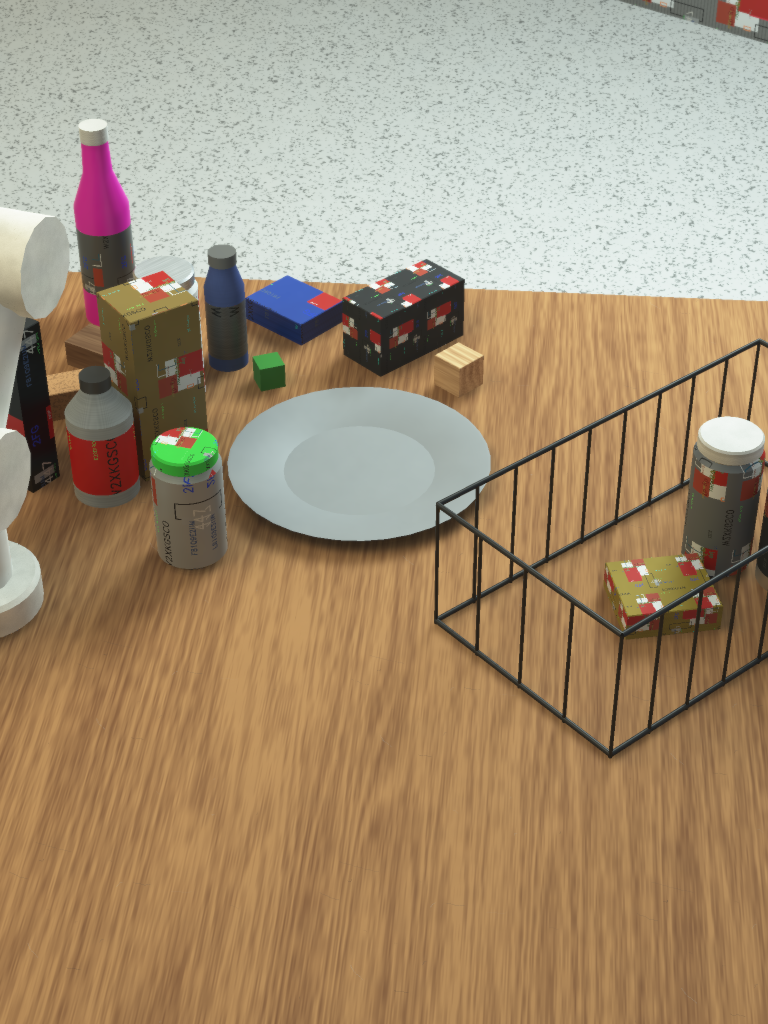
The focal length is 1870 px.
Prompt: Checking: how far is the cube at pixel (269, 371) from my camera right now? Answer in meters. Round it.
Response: About 2.0 meters

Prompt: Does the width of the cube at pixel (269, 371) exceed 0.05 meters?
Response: No

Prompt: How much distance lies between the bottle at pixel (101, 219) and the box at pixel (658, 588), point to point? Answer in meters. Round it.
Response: About 0.7 meters

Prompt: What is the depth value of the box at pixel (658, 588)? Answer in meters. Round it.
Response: About 1.7 meters

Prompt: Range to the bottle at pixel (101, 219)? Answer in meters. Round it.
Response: About 2.0 meters

